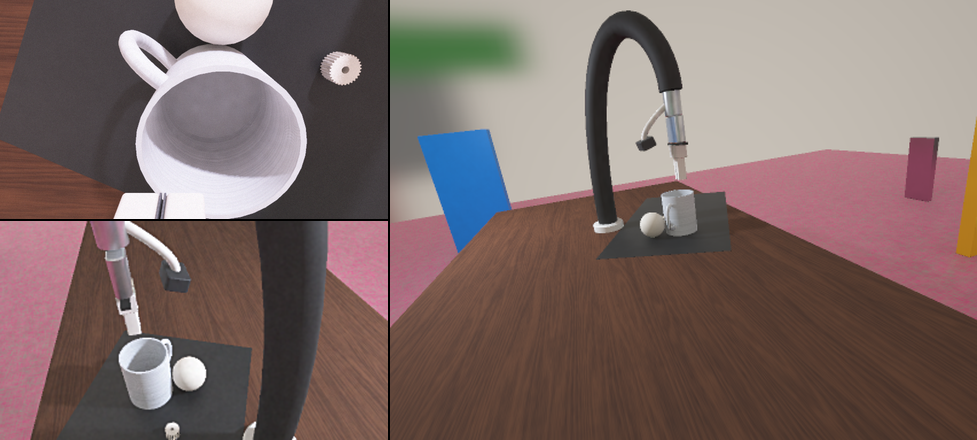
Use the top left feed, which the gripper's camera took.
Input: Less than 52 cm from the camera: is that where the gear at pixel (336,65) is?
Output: yes
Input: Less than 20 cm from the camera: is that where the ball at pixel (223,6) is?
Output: yes
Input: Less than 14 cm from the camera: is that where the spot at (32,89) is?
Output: no
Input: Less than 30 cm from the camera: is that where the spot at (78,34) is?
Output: yes
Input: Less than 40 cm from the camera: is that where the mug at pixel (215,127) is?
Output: yes
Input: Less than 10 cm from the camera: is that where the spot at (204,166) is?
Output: no
